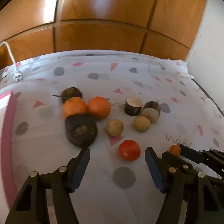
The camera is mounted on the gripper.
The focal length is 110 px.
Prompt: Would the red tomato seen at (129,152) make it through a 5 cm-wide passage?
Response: yes

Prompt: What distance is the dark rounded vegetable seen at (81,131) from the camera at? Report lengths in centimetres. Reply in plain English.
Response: The depth of the dark rounded vegetable seen at (81,131) is 13.4 cm.

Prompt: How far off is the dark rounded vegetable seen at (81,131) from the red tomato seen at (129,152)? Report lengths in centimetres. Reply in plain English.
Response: The straight-line distance between the red tomato seen at (129,152) and the dark rounded vegetable seen at (81,131) is 6.9 cm.

